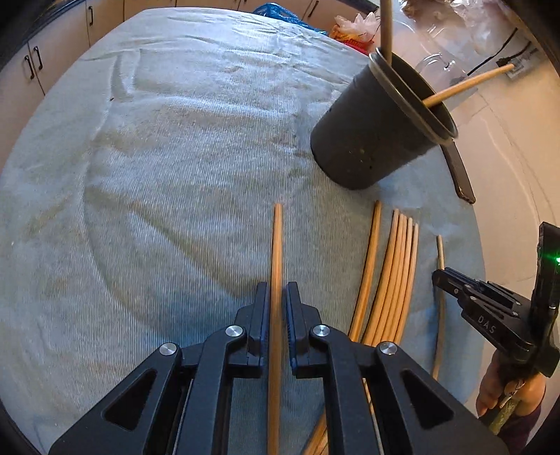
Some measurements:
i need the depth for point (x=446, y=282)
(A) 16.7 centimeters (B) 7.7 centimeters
(A) 16.7 centimeters
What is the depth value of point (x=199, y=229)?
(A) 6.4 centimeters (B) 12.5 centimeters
(B) 12.5 centimeters
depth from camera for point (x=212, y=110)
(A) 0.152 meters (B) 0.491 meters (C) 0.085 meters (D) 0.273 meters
(A) 0.152 meters
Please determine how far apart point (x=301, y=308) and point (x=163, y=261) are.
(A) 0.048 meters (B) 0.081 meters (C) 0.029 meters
(B) 0.081 meters
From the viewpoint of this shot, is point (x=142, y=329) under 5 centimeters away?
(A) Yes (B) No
(B) No
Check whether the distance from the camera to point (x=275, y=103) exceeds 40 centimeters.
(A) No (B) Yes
(A) No
